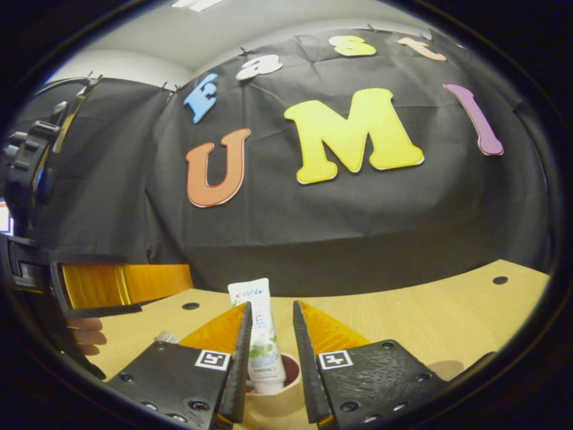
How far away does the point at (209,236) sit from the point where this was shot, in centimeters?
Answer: 64.7 cm
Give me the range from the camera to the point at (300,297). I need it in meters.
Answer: 0.497 m
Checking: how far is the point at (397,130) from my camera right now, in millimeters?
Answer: 413 mm
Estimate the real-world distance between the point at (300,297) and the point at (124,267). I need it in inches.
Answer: 19.5 in
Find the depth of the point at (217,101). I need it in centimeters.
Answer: 74.2 cm
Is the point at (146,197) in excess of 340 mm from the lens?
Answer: yes
